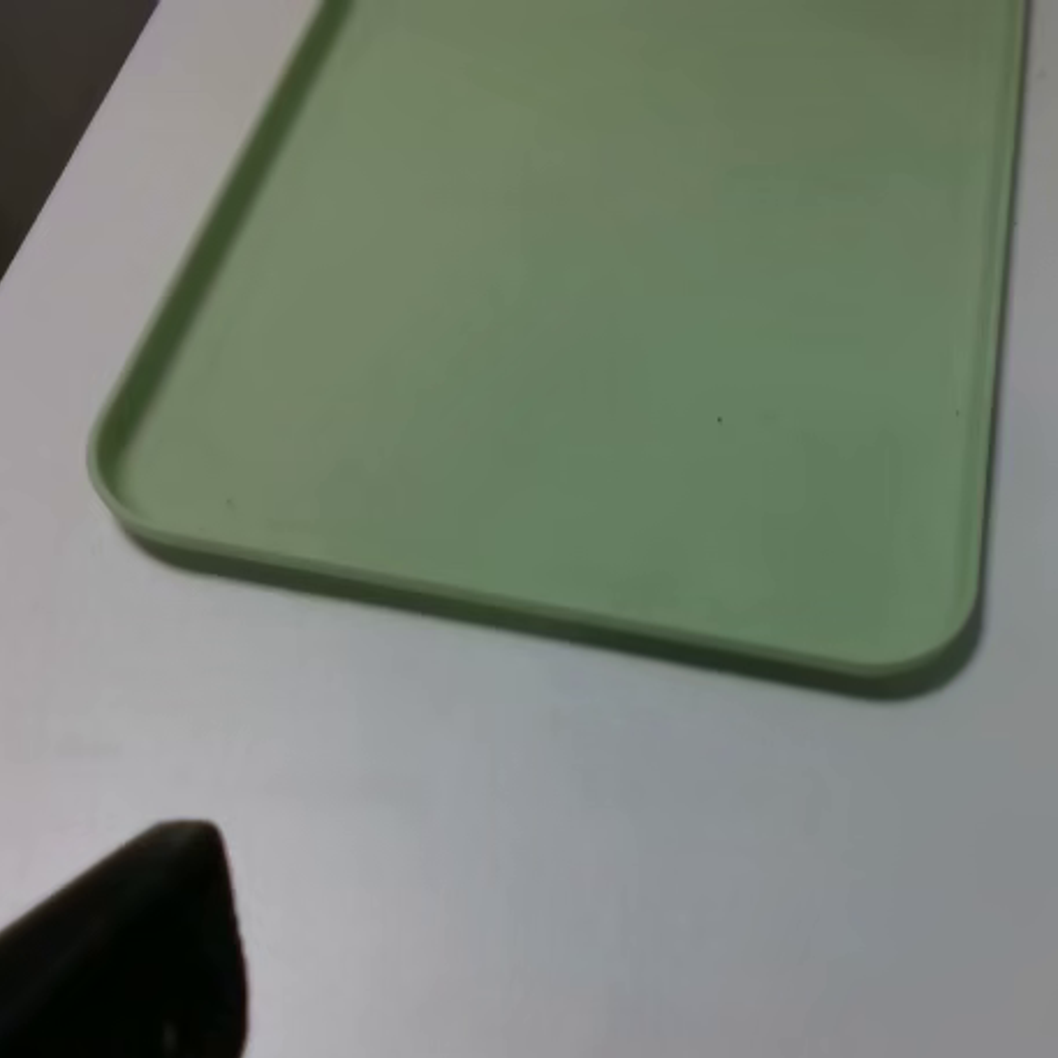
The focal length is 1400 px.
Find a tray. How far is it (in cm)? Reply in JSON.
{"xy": [603, 299], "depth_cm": 46.4}
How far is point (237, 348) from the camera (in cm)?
44.3
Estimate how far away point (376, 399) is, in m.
0.435
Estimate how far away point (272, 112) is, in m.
0.496
